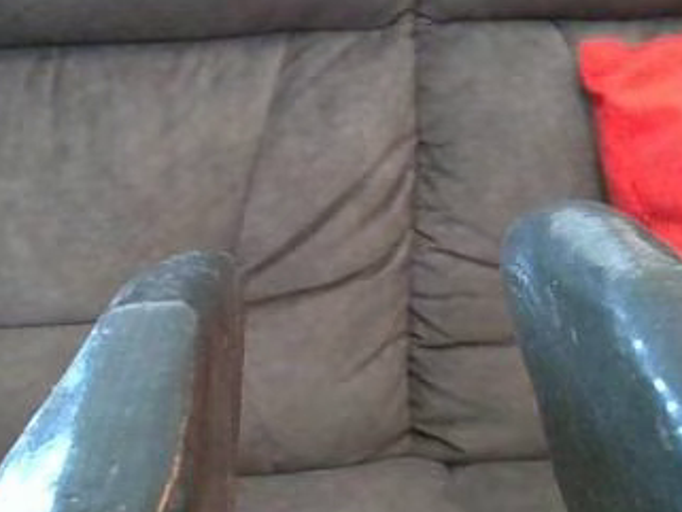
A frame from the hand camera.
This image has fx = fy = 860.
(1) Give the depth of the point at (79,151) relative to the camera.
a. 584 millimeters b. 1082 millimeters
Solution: a
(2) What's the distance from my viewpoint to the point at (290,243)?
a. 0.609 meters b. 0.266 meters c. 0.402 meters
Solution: a
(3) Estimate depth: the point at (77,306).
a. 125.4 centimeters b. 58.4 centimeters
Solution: b
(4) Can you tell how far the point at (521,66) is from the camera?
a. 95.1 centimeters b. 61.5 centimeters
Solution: b
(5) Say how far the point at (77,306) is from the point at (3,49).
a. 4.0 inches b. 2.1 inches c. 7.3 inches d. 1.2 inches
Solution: c
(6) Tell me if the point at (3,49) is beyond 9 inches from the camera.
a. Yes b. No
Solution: a
